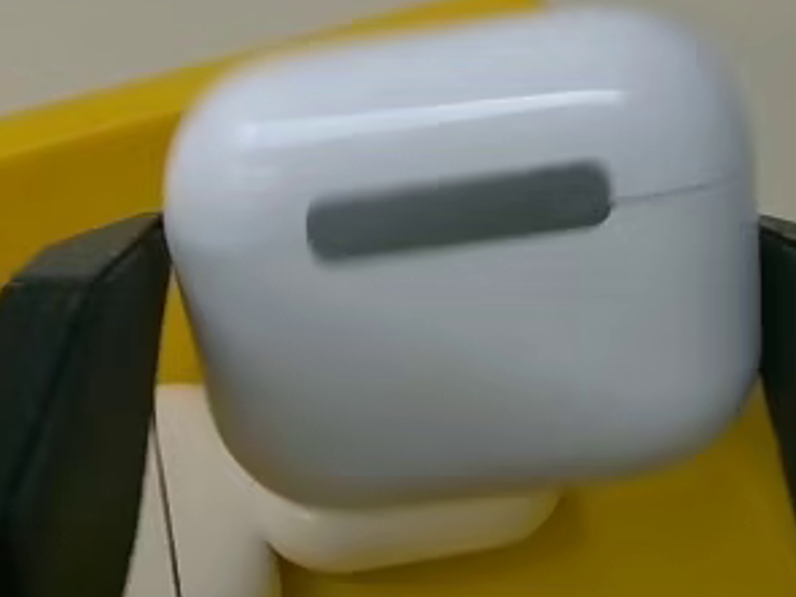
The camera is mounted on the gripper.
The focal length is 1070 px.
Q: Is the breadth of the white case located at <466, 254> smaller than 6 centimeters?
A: yes
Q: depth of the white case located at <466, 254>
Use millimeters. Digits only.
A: 86
